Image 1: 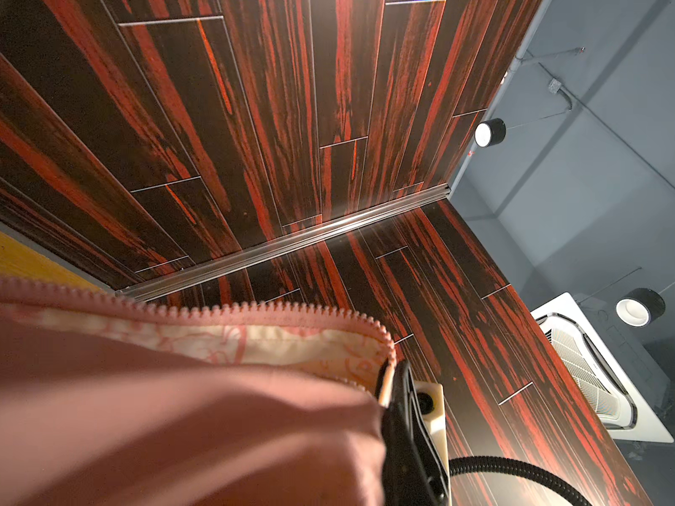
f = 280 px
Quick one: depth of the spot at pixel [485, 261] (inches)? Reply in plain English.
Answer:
The spot at pixel [485, 261] is at a depth of 31.6 inches.
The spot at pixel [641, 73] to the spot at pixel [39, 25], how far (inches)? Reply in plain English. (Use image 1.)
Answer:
Between the spot at pixel [641, 73] and the spot at pixel [39, 25], the distance is 111.0 inches.
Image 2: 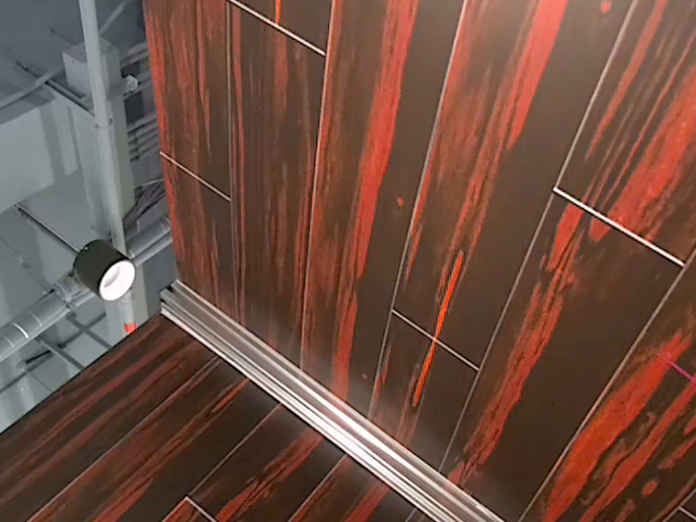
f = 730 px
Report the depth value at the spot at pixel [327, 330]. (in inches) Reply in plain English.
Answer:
The z-distance from the camera to the spot at pixel [327, 330] is 34.1 inches.
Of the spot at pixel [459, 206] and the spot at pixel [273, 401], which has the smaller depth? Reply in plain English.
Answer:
Of the spot at pixel [459, 206] and the spot at pixel [273, 401], the camera is closer to the spot at pixel [459, 206].
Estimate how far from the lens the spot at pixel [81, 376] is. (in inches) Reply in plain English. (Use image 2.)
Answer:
By my estimate, the spot at pixel [81, 376] is 37.3 inches from the camera.
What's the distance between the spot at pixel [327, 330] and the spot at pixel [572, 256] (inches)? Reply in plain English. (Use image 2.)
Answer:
The spot at pixel [572, 256] lies at a distance from the spot at pixel [327, 330] of about 14.0 inches.
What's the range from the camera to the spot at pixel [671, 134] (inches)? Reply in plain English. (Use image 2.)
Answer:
The spot at pixel [671, 134] appears at a camera distance of 19.4 inches.
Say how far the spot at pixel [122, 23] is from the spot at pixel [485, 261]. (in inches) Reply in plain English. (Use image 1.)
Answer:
The spot at pixel [122, 23] and the spot at pixel [485, 261] are 33.8 inches apart.
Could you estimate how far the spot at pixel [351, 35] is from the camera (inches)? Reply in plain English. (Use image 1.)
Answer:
The spot at pixel [351, 35] appears at a camera distance of 17.4 inches.
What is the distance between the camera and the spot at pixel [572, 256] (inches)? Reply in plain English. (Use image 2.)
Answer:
Looking through the camera, the spot at pixel [572, 256] is about 23.3 inches away.
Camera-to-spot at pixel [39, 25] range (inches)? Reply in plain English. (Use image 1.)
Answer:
The estimated depth of the spot at pixel [39, 25] from the camera is 13.6 inches.
